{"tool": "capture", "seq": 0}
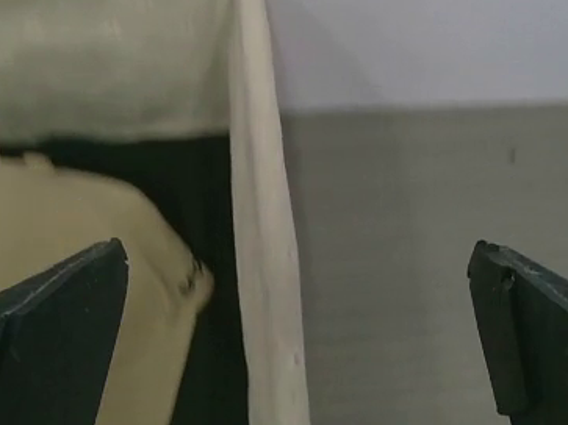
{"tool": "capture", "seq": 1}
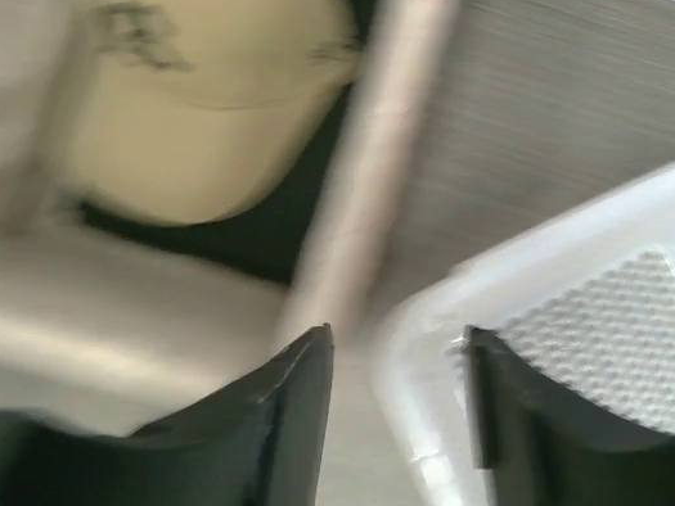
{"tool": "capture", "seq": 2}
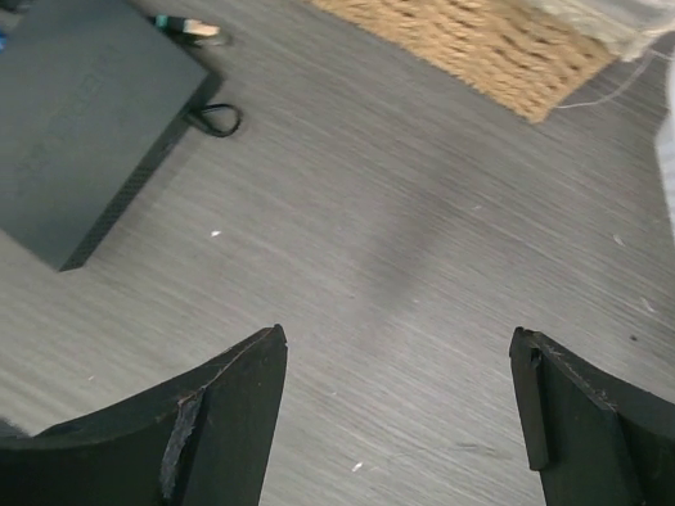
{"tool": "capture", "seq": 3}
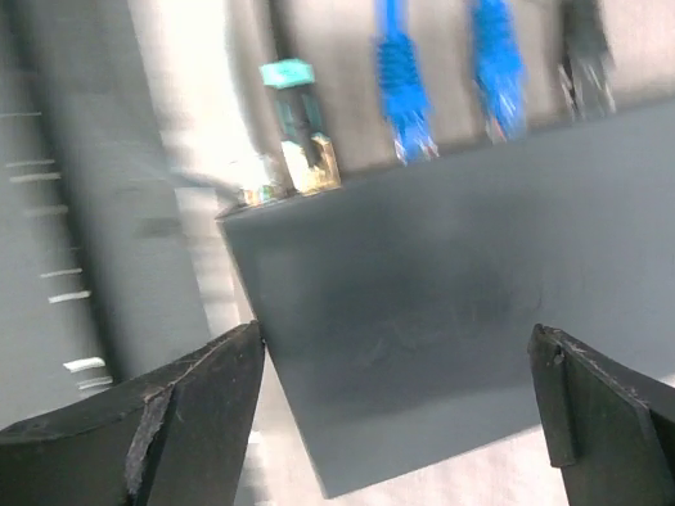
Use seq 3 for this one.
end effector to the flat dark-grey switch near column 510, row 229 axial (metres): 0.029
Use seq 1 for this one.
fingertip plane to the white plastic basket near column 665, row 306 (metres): 0.142
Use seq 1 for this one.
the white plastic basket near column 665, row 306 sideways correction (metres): 0.192 right
